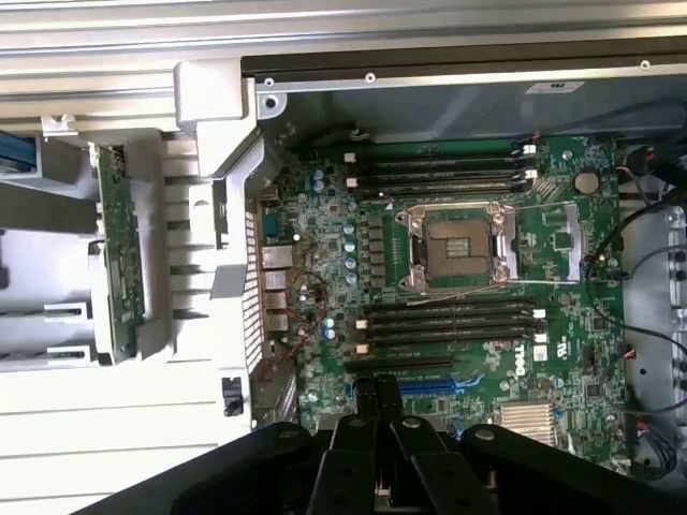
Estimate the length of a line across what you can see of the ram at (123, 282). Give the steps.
Actual size: about 16.0 cm
Endpoints: (114, 150), (129, 357)
Size in pixels = sqrt((129 - 114)^2 + (357 - 150)^2) = 208 px
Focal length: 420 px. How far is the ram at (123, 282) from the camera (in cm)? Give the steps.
Distance from the camera = focal length * actual size / size in pixels = 420 * 16.0 / 208 = 32.3 cm
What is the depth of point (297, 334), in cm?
35.9
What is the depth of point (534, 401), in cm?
36.0
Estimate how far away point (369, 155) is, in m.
0.355
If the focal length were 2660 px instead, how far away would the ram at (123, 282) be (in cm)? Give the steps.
Distance from the camera = focal length * actual size / size in pixels = 2660 * 16.0 / 208 = 204.6 cm
